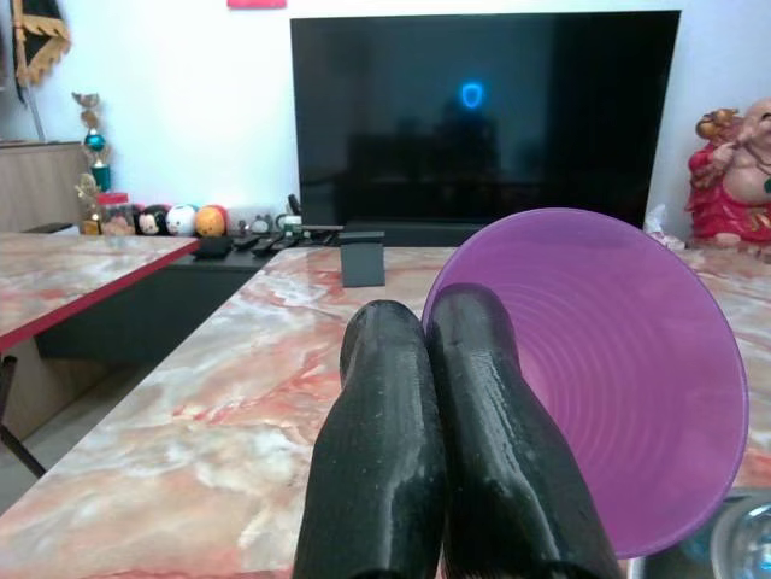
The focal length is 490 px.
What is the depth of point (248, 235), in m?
1.682
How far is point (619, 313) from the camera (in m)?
0.134
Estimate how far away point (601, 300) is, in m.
0.136
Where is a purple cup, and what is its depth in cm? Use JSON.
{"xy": [630, 358], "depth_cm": 13.4}
